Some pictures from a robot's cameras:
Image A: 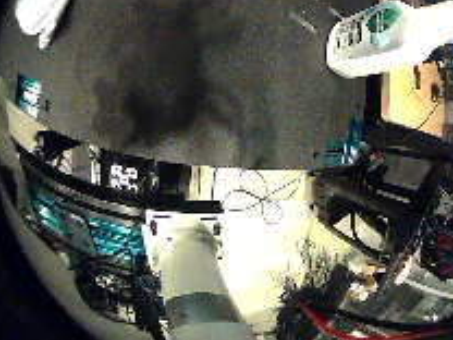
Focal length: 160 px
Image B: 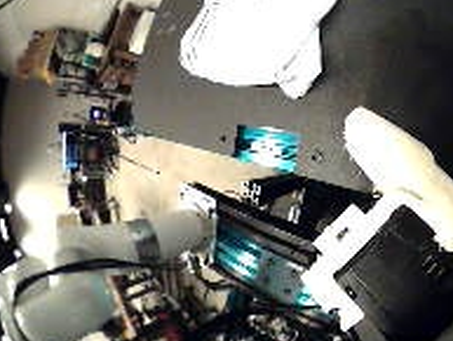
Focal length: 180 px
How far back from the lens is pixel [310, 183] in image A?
~131.9 cm
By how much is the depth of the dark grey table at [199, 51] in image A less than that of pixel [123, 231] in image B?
14.3 cm
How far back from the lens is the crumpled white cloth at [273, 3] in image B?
~17.3 cm
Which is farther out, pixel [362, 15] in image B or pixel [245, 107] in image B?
pixel [245, 107] in image B
